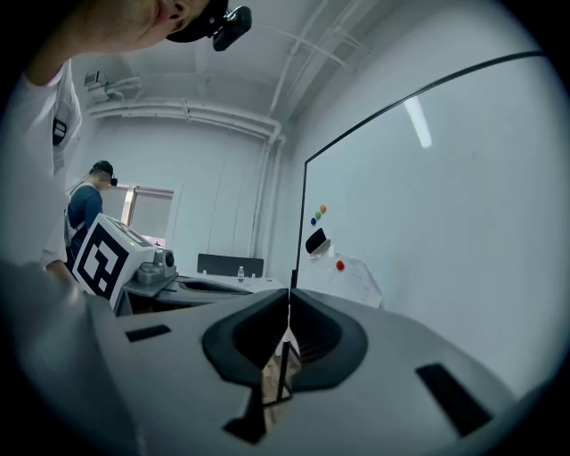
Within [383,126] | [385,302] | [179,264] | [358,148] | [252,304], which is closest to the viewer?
[252,304]

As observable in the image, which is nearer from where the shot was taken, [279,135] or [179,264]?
[179,264]

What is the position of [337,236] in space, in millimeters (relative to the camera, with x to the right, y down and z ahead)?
(164, 36, 433)

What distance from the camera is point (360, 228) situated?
1.177 feet

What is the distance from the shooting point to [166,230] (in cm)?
132.4

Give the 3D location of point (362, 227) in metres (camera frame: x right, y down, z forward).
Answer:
(0.210, 0.006, 0.354)

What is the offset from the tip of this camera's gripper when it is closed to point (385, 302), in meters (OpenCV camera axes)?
(0.239, 0.130, 0.147)

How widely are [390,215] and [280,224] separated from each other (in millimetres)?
1590

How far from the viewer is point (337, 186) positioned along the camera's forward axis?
0.46 meters

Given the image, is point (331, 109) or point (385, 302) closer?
point (385, 302)

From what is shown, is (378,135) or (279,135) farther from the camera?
(279,135)

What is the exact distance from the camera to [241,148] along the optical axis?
1746 millimetres

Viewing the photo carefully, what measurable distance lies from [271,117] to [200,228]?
1805 mm

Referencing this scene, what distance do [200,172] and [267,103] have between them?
1542 millimetres

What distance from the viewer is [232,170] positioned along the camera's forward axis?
5.508 feet

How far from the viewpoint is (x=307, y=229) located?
0.59 meters

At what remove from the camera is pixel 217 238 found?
156.7 cm

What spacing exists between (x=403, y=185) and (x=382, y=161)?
0.321 ft

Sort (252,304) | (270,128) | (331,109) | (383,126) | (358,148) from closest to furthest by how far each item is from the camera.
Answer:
(252,304)
(383,126)
(358,148)
(331,109)
(270,128)

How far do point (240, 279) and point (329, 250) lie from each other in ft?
3.41

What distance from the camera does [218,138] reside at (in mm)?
1620

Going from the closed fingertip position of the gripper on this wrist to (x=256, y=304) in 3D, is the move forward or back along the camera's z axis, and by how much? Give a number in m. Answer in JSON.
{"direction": "back", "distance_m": 0.028}

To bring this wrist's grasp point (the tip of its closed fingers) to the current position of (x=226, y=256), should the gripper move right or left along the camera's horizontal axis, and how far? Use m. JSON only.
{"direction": "left", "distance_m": 0.766}

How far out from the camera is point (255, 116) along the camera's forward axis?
1.45 m

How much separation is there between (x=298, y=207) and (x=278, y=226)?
1.491 feet

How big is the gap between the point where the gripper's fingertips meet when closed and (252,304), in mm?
33

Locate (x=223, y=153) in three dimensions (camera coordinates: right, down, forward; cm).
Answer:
(-89.2, -100.6, 164.6)
